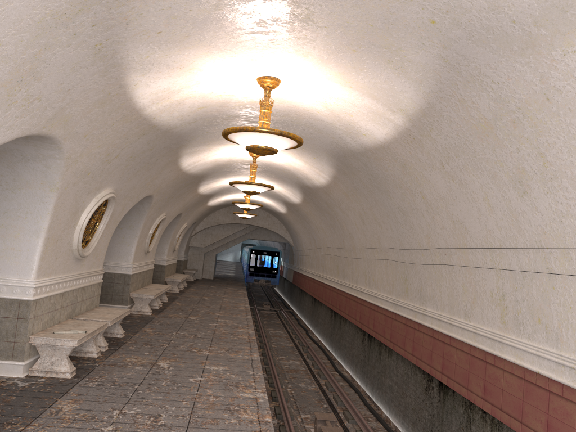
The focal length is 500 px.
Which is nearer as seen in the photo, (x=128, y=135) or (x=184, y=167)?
(x=128, y=135)

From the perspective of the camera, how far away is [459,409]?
6637 millimetres

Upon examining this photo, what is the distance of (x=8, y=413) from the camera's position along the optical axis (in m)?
5.07

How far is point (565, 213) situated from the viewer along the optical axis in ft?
13.9

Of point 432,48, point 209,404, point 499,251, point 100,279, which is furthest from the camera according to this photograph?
point 100,279

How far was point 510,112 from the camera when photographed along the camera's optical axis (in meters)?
4.18

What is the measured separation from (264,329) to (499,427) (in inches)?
499

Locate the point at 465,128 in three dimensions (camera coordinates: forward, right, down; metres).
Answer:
(4.93, 1.76, -0.87)

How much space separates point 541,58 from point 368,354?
28.6 feet

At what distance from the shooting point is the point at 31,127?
184 inches

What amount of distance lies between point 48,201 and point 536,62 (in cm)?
557

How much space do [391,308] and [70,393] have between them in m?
5.83

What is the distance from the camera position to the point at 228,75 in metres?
6.01

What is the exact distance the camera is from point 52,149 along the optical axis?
5.60m

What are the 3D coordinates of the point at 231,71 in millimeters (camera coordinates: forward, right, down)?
(5902, -669, -1707)

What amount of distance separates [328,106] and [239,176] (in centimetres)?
842

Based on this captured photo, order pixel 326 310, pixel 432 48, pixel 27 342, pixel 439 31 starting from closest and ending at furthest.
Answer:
1. pixel 439 31
2. pixel 432 48
3. pixel 27 342
4. pixel 326 310

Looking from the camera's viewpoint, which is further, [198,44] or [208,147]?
[208,147]

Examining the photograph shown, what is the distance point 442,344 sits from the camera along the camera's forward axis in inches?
281

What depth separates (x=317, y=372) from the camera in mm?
12521

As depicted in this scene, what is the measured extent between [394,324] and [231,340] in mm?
3312

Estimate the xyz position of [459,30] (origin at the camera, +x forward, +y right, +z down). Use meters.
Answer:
(3.79, 1.31, -1.41)

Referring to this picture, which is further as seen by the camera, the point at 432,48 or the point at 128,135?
the point at 128,135
